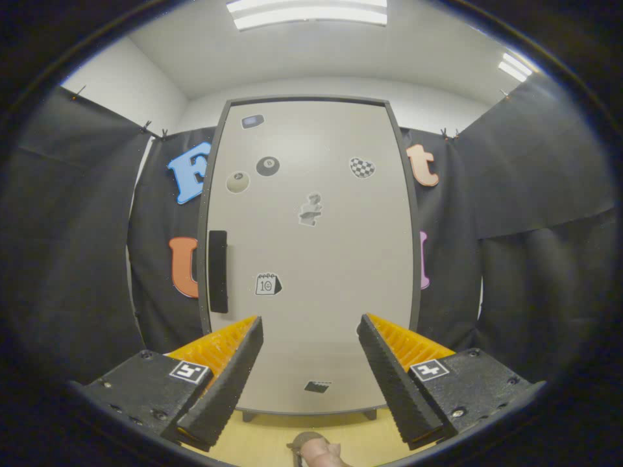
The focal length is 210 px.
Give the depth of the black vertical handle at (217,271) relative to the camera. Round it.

Around 31 centimetres

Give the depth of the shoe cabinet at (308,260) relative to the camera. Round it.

Around 33 centimetres

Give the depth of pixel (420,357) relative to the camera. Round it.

Around 7 centimetres

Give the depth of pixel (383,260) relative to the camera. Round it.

Around 32 centimetres

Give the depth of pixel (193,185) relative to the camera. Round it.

Around 95 centimetres

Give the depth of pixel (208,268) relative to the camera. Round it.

Around 31 centimetres

